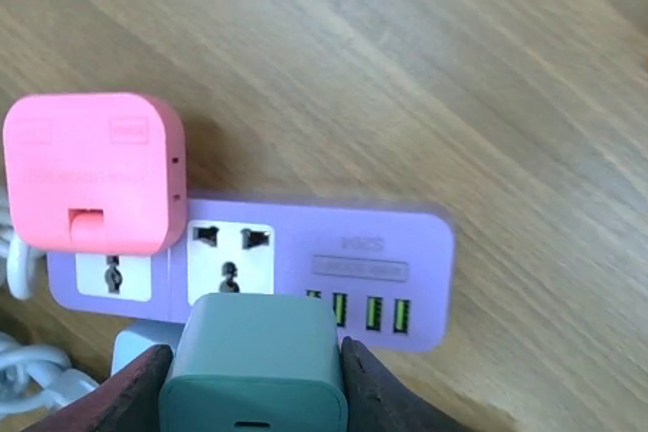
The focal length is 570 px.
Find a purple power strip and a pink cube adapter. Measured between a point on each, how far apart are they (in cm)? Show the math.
Purple power strip: pixel (380, 261), depth ~ 19.1 cm
Pink cube adapter: pixel (93, 158), depth ~ 19.5 cm
Gap in the image plane ~ 10.4 cm
Depth gap = 19.5 - 19.1 = 0.4 cm
Distance = sqrt(gap in the image plane**2 + depth gap**2) = sqrt(10.4**2 + 0.4**2) = 10.4 cm
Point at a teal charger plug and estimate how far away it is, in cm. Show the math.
Location: (253, 402)
Edge pixels: (167, 379), (342, 386)
Size in pixels = sqrt((342 - 167)**2 + (386 - 379)**2) = 175 px
Real size ~ 3.8 cm
Depth = focal length * real size / size in pixels = 570 * 3.8 / 175 = 12.4 cm
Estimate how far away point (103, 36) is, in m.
0.23
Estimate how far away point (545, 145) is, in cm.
19.5
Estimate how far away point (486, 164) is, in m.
0.20
